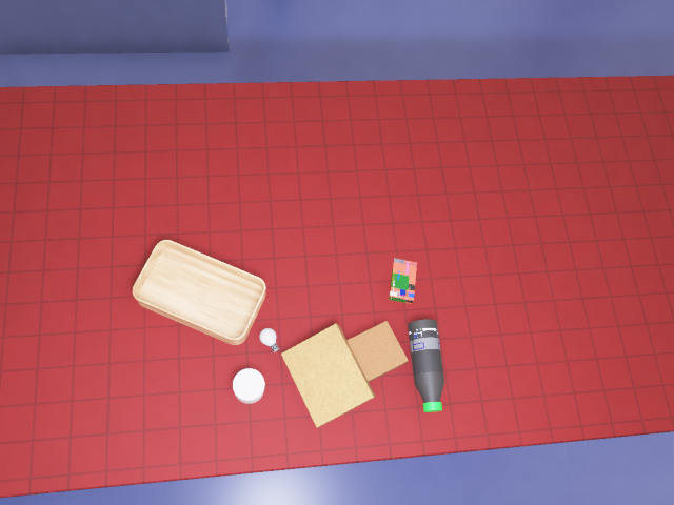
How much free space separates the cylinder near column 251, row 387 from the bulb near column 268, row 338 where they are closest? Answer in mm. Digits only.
43
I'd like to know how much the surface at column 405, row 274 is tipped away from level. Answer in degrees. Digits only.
14
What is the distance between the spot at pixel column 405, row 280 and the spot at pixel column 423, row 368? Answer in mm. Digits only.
166
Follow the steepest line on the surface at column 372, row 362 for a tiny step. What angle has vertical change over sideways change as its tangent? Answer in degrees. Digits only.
0
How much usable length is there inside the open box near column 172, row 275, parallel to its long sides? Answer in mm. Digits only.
192
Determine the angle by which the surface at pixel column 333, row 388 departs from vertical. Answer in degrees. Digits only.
69
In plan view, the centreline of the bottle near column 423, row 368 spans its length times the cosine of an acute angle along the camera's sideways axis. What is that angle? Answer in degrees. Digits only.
86
